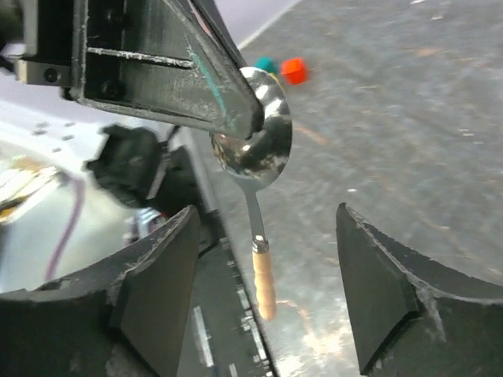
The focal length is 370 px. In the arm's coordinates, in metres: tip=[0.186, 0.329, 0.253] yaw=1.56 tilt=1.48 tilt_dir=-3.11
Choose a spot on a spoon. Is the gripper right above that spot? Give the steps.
Spoon: at (254, 156)
Where the gripper would land: (399, 324)
Error right in the picture ≈ 0.001 m
Error up in the picture ≈ 0.021 m
Picture right, in the arm's axes = (cos(yaw), sin(yaw)) = (cos(1.56), sin(1.56)) = (0.011, 1.000)
Picture up, in the arm's axes = (-sin(yaw), cos(yaw)) = (-1.000, 0.011)
Move = error right × picture right + error up × picture up = 0.001 × (0.011, 1.000) + 0.021 × (-1.000, 0.011) = (-0.021, 0.001) m
Target = tip + move = (0.186, 0.329) + (-0.021, 0.001) = (0.165, 0.330) m
Distance to move = √((-0.021)² + 0.001²) = 0.021 m
Lined up (within 0.02 m)? 0.021 ≥ 0.02, so no
